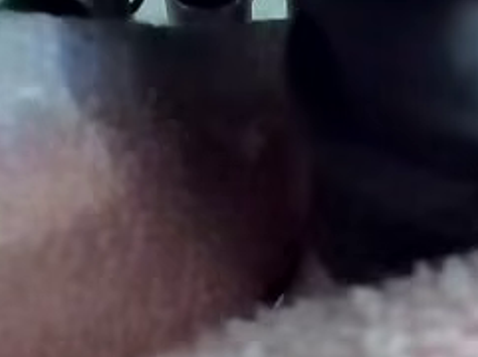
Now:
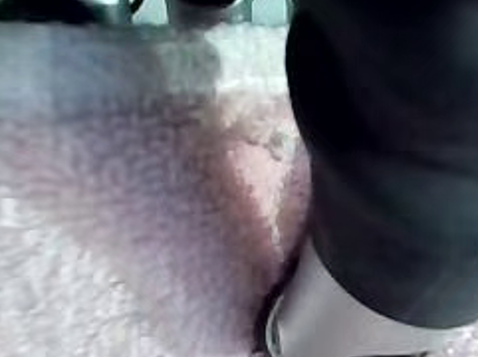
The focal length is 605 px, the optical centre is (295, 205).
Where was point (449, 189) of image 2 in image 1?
moved
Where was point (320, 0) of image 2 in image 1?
on the gripper
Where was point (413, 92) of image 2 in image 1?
on the gripper
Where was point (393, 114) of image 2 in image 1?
on the gripper
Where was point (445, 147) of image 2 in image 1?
on the gripper
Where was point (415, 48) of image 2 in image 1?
on the gripper
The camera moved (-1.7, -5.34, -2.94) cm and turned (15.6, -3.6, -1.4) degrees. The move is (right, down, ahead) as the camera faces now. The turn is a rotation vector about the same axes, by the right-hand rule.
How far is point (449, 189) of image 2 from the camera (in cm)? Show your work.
Same point in image 1: it moved, so can't triangulate
Estimated depth ≈ 7.5 cm
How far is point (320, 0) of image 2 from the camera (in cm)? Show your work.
Same point in image 1: it moves with the camera, so can't triangulate
Estimated depth ≈ 7.2 cm
